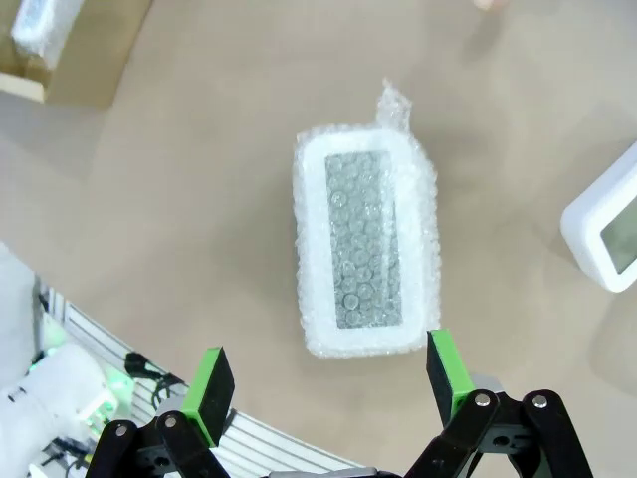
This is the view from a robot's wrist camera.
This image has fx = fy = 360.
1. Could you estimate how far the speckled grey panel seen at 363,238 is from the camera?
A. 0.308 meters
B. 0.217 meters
B
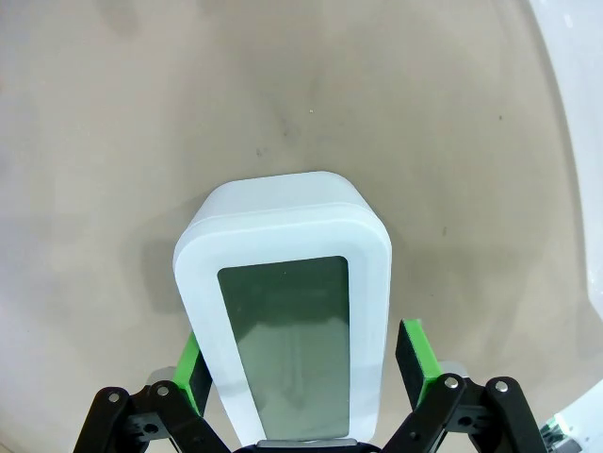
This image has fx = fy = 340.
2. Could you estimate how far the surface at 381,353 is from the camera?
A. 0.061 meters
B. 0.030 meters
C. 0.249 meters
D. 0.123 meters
D
